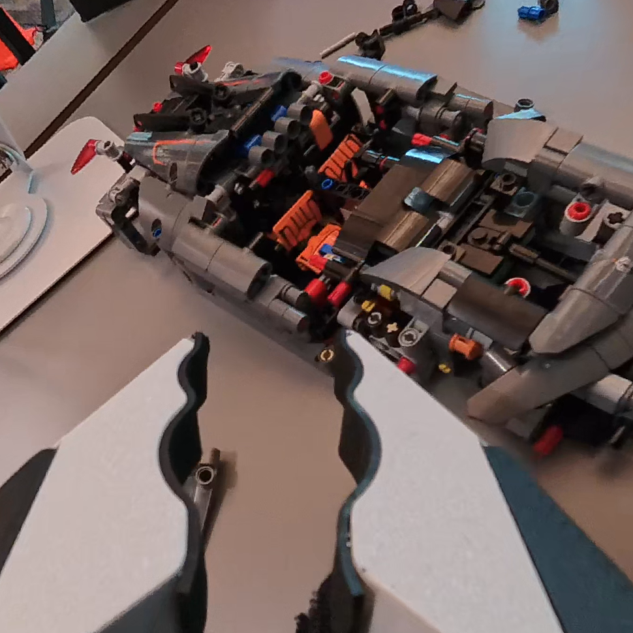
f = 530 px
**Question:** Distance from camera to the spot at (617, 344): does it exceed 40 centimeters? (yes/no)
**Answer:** No.

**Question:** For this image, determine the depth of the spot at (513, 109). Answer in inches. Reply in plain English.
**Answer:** The distance from the camera to the spot at (513, 109) is 10.2 inches.

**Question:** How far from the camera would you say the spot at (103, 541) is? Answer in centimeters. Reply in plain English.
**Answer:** In camera coordinates, the spot at (103, 541) has a depth of 6.9 centimeters.

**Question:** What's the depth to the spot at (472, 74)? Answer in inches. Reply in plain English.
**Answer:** The spot at (472, 74) lies at roughly 11.6 inches from the camera.

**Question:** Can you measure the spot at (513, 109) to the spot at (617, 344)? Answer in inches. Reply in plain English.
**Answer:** The estimated distance from the spot at (617, 344) to the spot at (513, 109) is 5.7 inches.

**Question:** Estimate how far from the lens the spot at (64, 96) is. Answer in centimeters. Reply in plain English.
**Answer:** In camera coordinates, the spot at (64, 96) has a depth of 48.7 centimeters.

